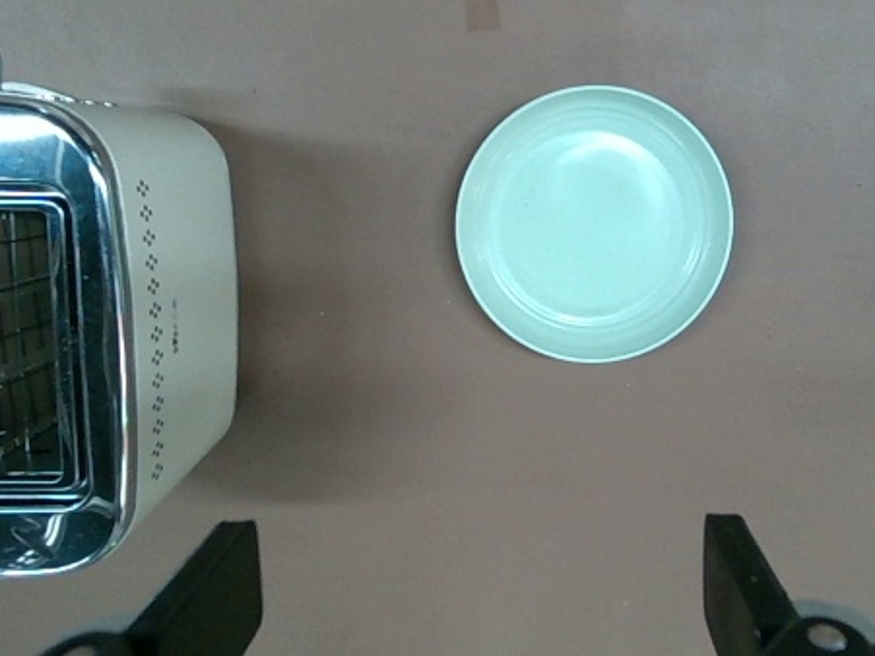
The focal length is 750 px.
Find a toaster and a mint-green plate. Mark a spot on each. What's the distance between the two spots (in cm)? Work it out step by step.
Toaster: pixel (72, 286), depth ≈ 36.6 cm
Mint-green plate: pixel (594, 222), depth ≈ 55.3 cm
Offset across the image ≈ 27.4 cm
Depth offset = 55.3 − 36.6 = 18.7 cm
Straight-line distance = √(offset across the image² + depth offset²) = √(27.4² + 18.7²) = 33.2 cm
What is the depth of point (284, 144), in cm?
54.0
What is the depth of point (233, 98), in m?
0.534
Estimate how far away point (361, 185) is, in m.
0.547
